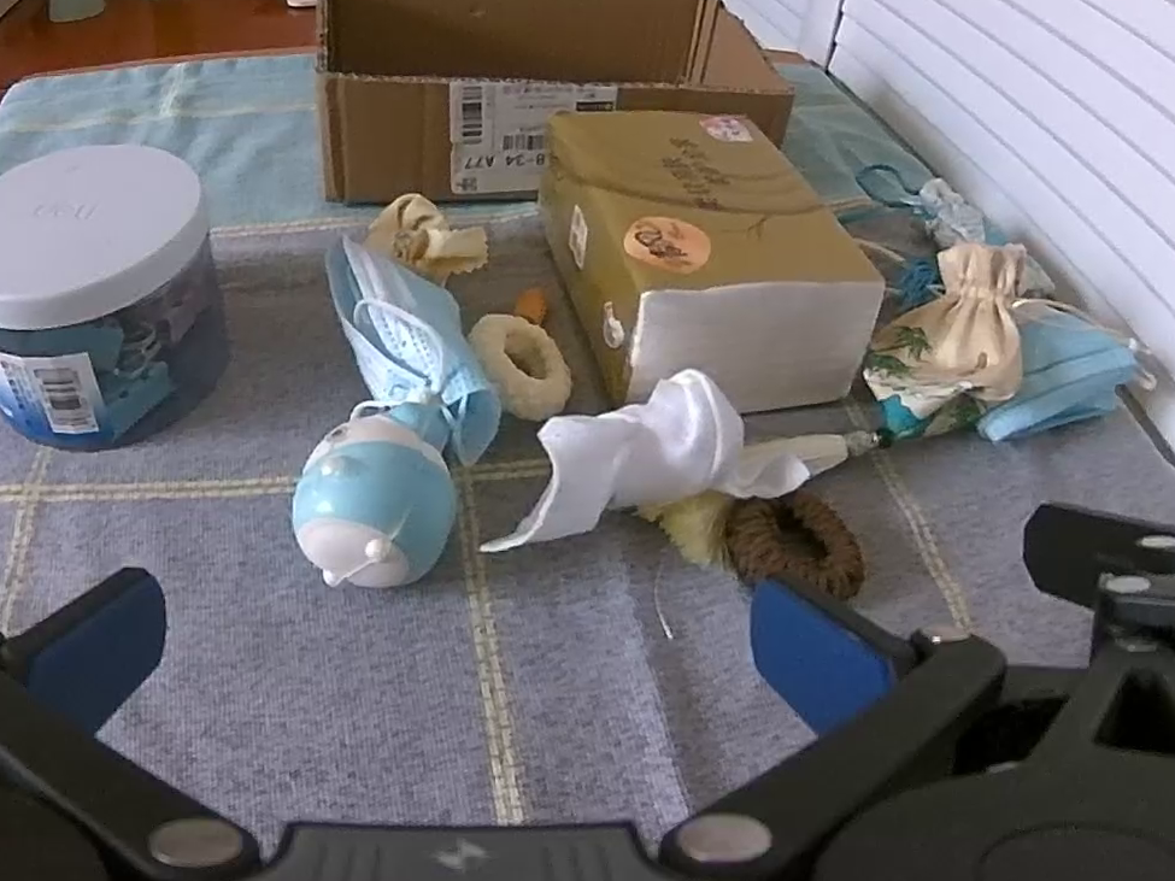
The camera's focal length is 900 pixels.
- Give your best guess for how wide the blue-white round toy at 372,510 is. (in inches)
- I'd estimate 1.7in.
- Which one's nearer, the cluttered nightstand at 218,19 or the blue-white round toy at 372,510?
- Pretty sure it's the blue-white round toy.
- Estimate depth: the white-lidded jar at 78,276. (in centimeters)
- Roughly 26.1cm from the viewpoint.
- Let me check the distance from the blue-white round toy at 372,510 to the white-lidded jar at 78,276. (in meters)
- It comes to 0.119m.
